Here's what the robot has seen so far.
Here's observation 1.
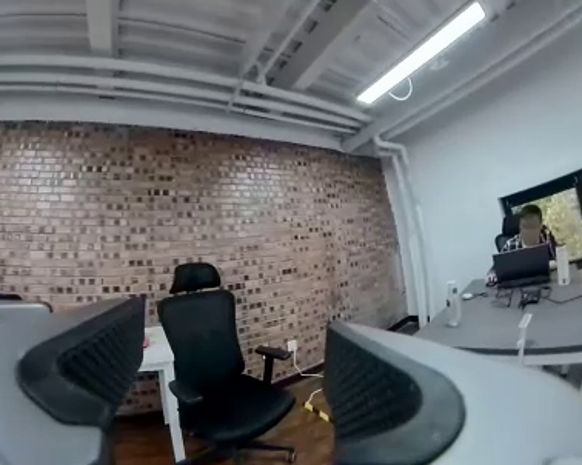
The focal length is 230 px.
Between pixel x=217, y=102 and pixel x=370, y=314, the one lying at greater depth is pixel x=370, y=314.
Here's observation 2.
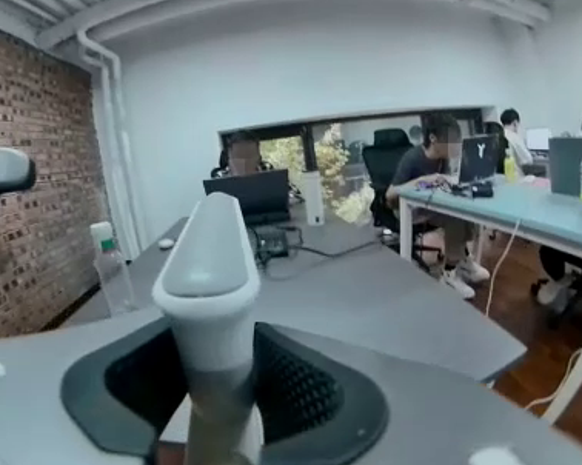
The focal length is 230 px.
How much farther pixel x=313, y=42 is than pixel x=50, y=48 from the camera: 101 cm.
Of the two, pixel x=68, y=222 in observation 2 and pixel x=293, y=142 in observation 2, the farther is pixel x=293, y=142 in observation 2.
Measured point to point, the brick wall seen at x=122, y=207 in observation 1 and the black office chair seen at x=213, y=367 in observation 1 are 121 cm apart.
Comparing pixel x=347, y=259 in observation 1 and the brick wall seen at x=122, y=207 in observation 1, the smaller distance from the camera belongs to the brick wall seen at x=122, y=207 in observation 1.
